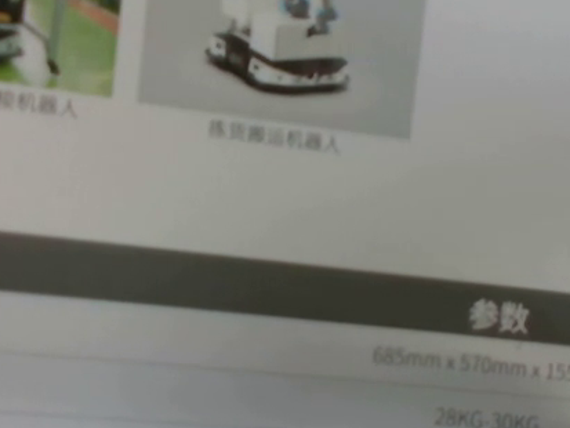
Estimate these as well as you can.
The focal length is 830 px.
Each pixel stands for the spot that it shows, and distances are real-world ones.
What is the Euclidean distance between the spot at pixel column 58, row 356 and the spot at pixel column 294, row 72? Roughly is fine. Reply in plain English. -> The Euclidean distance from the spot at pixel column 58, row 356 to the spot at pixel column 294, row 72 measures 49 millimeters.
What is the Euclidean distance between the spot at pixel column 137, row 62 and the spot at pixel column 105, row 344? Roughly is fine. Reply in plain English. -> The Euclidean distance from the spot at pixel column 137, row 62 to the spot at pixel column 105, row 344 measures 38 millimeters.
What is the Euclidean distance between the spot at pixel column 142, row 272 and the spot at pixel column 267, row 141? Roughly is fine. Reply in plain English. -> The Euclidean distance from the spot at pixel column 142, row 272 to the spot at pixel column 267, row 141 measures 24 millimeters.
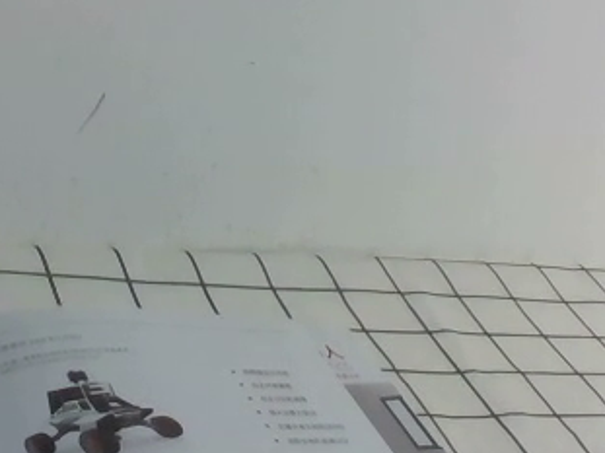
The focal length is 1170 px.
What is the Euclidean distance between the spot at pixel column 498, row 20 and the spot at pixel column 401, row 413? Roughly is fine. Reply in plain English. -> The Euclidean distance from the spot at pixel column 498, row 20 to the spot at pixel column 401, row 413 measures 257 millimeters.
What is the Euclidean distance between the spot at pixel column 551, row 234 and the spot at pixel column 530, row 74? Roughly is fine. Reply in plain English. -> The Euclidean distance from the spot at pixel column 551, row 234 to the spot at pixel column 530, row 74 measures 152 millimeters.
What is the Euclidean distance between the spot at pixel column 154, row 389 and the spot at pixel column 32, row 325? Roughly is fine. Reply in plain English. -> The Euclidean distance from the spot at pixel column 154, row 389 to the spot at pixel column 32, row 325 measures 73 millimeters.
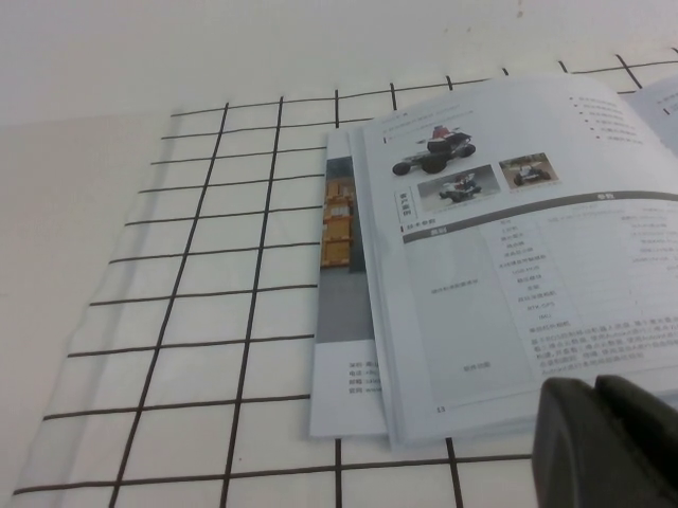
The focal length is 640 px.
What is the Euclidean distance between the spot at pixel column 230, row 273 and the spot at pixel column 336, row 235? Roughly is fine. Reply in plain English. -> The Euclidean distance from the spot at pixel column 230, row 273 to the spot at pixel column 336, row 235 measures 70 millimeters.
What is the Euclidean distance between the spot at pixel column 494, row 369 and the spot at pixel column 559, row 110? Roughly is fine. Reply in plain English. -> The Euclidean distance from the spot at pixel column 494, row 369 to the spot at pixel column 559, row 110 measures 231 millimeters.
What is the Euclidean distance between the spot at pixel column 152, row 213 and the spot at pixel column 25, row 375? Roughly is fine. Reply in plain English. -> The Euclidean distance from the spot at pixel column 152, row 213 to the spot at pixel column 25, row 375 measures 150 millimeters.
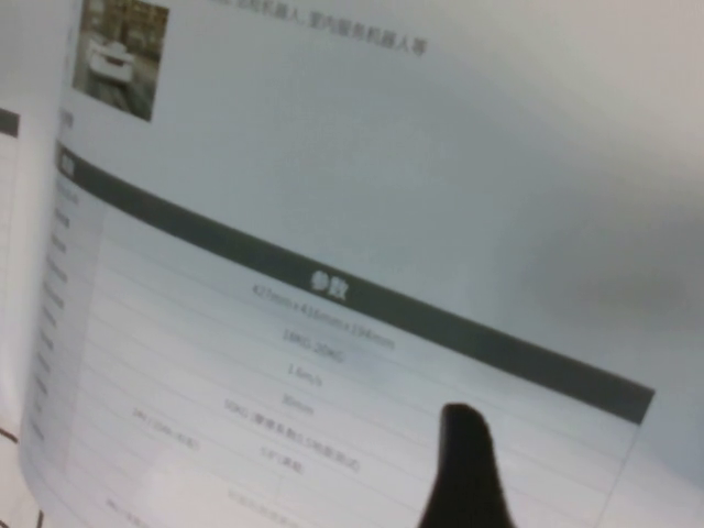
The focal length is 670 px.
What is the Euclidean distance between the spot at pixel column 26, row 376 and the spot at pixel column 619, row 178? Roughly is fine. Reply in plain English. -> The Euclidean distance from the spot at pixel column 26, row 376 to the spot at pixel column 619, row 178 measures 198 millimeters.
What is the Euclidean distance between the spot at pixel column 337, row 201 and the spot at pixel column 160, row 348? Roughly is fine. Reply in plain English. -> The Euclidean distance from the spot at pixel column 337, row 201 to the spot at pixel column 160, row 348 measures 71 millimeters.
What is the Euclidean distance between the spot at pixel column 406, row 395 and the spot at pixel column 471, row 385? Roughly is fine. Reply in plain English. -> The Euclidean distance from the spot at pixel column 406, row 395 to the spot at pixel column 471, row 385 measures 16 millimeters.
